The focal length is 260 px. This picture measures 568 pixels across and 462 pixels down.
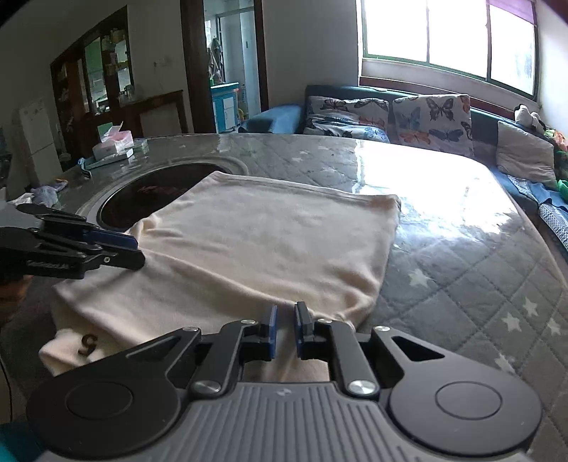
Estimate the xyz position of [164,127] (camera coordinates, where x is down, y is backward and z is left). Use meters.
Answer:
(-1.244, -2.344, 1.259)

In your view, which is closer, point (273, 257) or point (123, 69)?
point (273, 257)

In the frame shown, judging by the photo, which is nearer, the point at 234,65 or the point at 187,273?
the point at 187,273

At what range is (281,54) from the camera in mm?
1731

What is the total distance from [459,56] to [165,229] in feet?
9.805

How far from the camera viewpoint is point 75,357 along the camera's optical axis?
13.4 centimetres

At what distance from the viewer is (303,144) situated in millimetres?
533

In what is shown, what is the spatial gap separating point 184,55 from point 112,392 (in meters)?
2.800

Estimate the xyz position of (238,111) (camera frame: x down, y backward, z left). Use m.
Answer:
(-2.018, -3.530, 0.698)

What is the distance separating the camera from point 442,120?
1.440 meters

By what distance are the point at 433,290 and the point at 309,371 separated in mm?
139

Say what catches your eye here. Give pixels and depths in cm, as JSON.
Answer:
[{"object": "tissue box", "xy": [113, 141], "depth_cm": 58.7}]

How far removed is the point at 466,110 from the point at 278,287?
1.982 metres

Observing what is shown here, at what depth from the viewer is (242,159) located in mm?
474

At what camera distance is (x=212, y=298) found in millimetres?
192

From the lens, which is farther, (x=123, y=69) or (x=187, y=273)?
(x=123, y=69)

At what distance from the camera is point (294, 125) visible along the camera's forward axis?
1646mm

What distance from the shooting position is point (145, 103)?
2.060 m
